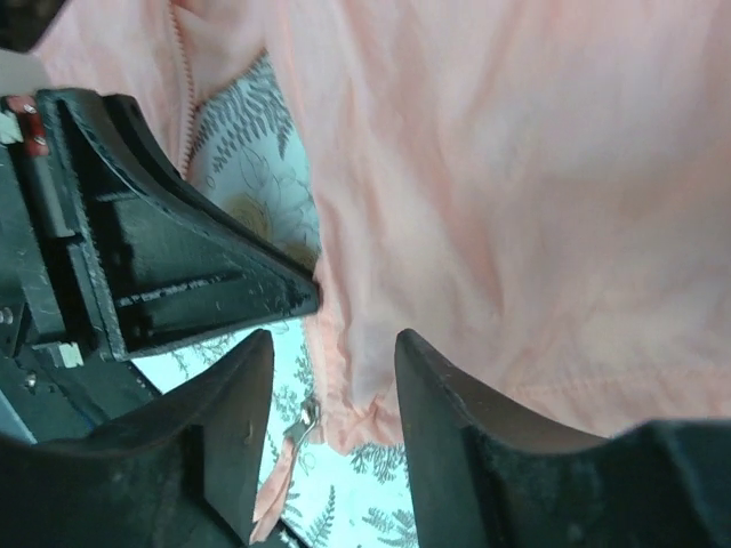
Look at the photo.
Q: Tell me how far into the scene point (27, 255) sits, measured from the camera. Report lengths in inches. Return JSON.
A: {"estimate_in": 6.3}
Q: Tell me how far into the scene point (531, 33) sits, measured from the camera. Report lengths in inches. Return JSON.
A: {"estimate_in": 6.6}
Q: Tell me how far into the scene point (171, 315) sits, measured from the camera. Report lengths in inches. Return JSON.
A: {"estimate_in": 7.6}
